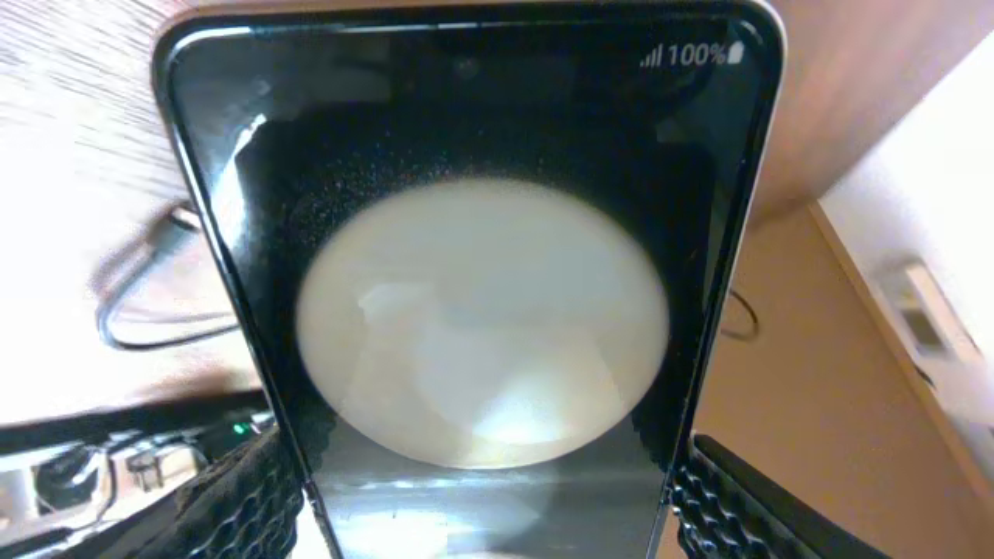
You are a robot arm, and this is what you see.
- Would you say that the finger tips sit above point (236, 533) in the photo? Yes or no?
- Yes
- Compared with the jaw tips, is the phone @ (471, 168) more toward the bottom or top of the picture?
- Top
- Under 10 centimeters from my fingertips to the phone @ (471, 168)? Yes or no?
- Yes
